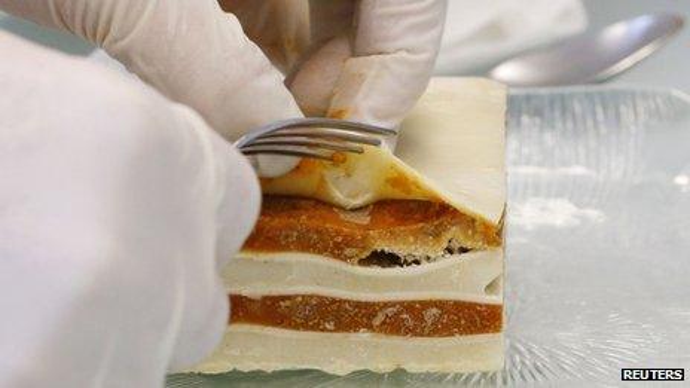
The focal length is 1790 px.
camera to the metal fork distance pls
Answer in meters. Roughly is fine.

0.47 meters

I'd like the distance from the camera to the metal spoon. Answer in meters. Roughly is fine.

0.69 meters

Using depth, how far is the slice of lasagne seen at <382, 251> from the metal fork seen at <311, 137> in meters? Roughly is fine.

0.04 meters

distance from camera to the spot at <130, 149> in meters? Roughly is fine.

0.34 meters

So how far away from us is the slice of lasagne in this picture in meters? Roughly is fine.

0.48 meters

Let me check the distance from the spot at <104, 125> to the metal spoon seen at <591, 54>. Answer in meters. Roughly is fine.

0.37 meters

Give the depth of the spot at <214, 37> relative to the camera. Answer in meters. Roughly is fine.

0.46 meters

